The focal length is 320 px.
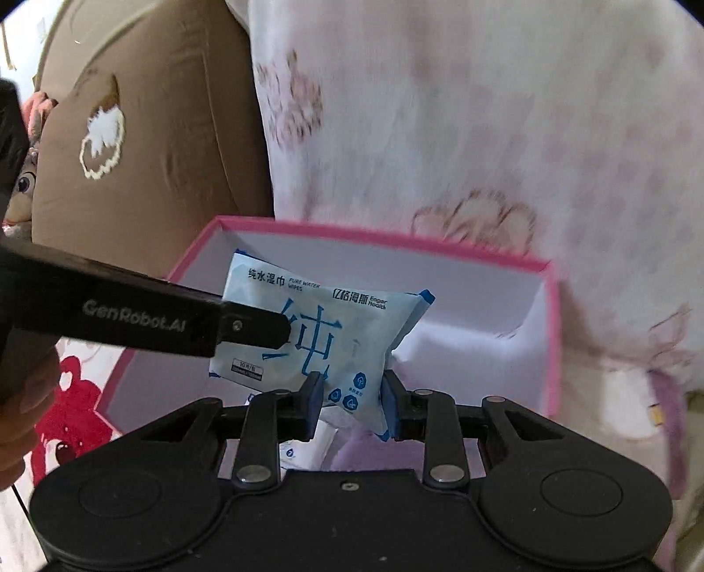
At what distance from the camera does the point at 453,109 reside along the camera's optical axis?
17.0 cm

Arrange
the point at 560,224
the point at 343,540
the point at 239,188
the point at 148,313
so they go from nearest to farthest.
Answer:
1. the point at 343,540
2. the point at 148,313
3. the point at 560,224
4. the point at 239,188

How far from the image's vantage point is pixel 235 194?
288 millimetres

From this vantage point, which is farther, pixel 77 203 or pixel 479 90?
pixel 77 203

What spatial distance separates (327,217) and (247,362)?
14.5 cm

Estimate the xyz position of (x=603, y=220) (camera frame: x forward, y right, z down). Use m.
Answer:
(0.171, 0.176, -0.058)

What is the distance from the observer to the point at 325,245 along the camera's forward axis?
0.850ft

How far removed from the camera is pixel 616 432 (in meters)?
0.194

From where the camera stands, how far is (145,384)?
0.730 feet

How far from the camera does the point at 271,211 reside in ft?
1.081

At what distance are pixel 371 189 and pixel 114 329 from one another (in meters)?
0.200

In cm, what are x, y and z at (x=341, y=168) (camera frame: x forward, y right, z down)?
(22.6, -0.5, -10.0)

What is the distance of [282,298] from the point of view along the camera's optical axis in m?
0.158

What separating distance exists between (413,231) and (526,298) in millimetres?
102

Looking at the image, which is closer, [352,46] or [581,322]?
[352,46]

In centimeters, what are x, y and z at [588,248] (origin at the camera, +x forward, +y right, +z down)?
(18.8, 17.4, -4.0)

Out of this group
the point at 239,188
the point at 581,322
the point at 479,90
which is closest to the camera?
the point at 479,90

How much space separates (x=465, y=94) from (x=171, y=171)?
0.259 m

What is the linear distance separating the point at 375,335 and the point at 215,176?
228 millimetres

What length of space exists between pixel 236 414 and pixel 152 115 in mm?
297

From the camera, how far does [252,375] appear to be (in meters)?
0.166

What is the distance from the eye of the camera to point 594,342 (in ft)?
0.749

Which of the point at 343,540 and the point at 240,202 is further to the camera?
the point at 240,202
